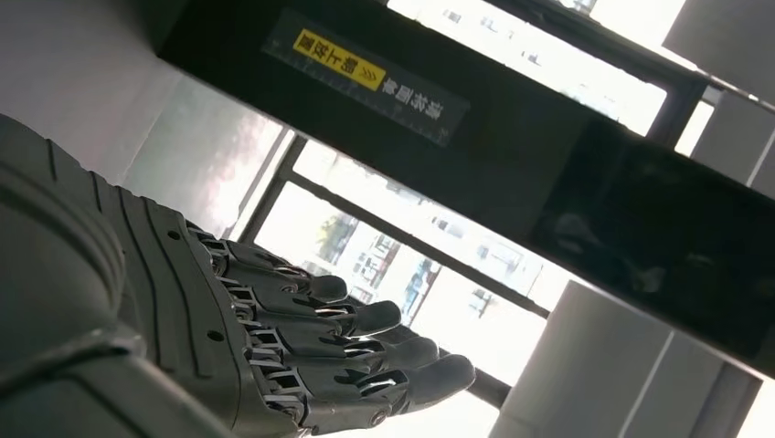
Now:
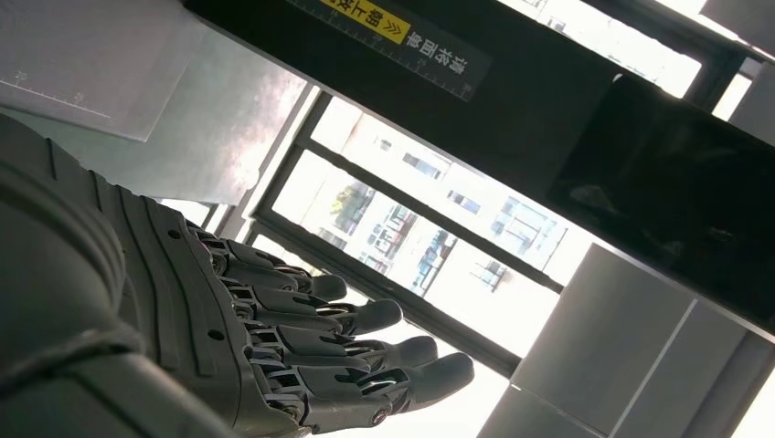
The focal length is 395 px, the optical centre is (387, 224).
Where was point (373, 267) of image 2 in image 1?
[358, 297]
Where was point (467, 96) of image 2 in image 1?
[444, 140]
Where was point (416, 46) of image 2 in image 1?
[391, 93]
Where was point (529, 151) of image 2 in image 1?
[508, 194]
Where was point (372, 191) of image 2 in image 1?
[355, 220]
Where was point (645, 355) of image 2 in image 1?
[634, 378]
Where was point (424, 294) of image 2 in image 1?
[411, 321]
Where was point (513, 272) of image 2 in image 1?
[498, 298]
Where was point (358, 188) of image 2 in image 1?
[342, 217]
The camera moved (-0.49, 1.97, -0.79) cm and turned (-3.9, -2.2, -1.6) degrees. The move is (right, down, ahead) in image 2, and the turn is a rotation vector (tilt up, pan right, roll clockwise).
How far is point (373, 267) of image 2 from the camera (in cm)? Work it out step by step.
Same point in image 1: (358, 297)
Lens distortion: small
Without the rotation = (358, 297) rotated by (3.9, 2.2, 1.6) degrees = (372, 269)
Shift in y = 269 − 267 = 2 px, too small to triangulate
Depth by eye ≈ 298.5 cm
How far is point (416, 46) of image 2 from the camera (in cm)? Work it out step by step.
Same point in image 1: (391, 93)
Lens distortion: small
Without the rotation = (391, 93) rotated by (3.9, 2.2, 1.6) degrees = (411, 63)
Shift in y = 63 − 46 = 17 px
Pixels from centre = 63 − 224 = -161 px
Depth = (focal length × move down − pixels from centre × move ahead) ÷ shift = (395 × 1.97 − (-161) × (-0.79)) ÷ 17 = (778.15 − 127.19) ÷ 17 = 650.96 ÷ 17 = 38.3 cm
